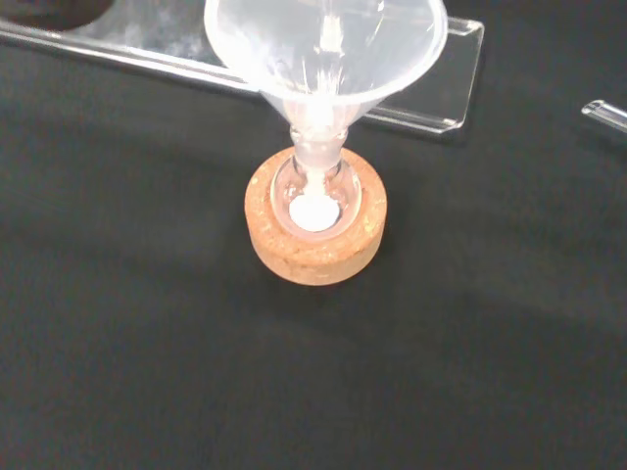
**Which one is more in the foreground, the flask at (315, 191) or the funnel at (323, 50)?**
The funnel.

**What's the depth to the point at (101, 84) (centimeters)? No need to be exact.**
41 centimeters.

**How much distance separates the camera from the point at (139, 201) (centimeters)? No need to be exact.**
36 centimeters.

